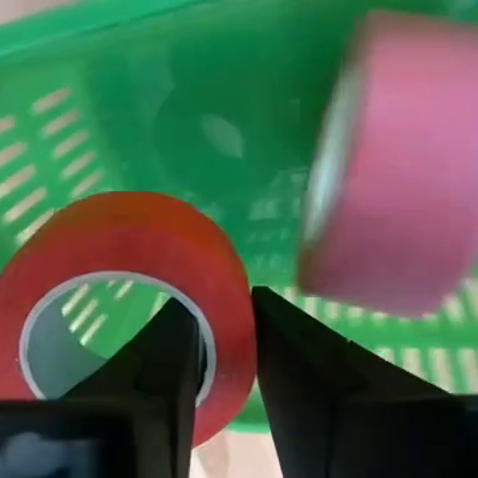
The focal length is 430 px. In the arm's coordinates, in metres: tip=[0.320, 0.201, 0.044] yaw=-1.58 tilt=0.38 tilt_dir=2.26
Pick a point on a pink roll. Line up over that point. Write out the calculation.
Pink roll: pixel (420, 159)
Where the gripper would land: (233, 311)
Gap right in the image ≈ 0.034 m
Gap up in the image ≈ 0.041 m
Image right, in the arm's axes = (cos(yaw), sin(yaw)) = (cos(-1.58), sin(-1.58)) = (-0.009, -1.000)
Image up, in the arm's axes = (-sin(yaw), cos(yaw)) = (1.000, -0.009)
Move = gap right × image right + gap up × image up = 0.034 × (-0.009, -1.000) + 0.041 × (1.000, -0.009) = (0.041, -0.034) m
New position = tip + move = (0.320, 0.201) + (0.041, -0.034) = (0.361, 0.167) m
Length of the move = √(0.041² + (-0.034)²) = 0.053 m
Lined up already (within 0.02 m)? 0.053 ≥ 0.02, so no
